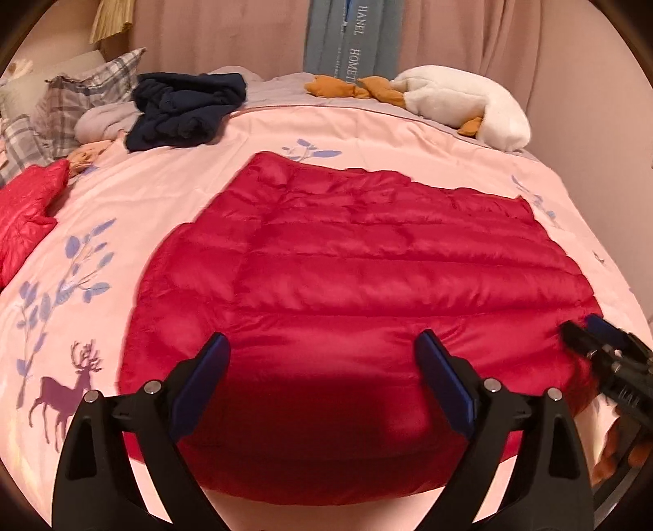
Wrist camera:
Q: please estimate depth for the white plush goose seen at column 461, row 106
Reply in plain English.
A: Estimated at 54.0 centimetres.
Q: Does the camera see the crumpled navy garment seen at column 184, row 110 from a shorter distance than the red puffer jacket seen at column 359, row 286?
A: No
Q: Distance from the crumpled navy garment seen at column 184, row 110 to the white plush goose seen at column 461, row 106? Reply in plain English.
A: It's about 72.2 centimetres.
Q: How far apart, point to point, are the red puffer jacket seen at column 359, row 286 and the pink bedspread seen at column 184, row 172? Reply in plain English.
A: ~38.3 centimetres
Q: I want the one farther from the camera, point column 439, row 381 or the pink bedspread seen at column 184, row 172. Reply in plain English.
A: The pink bedspread seen at column 184, row 172 is further.
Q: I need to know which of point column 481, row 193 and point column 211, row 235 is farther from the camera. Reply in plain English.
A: I think point column 481, row 193.
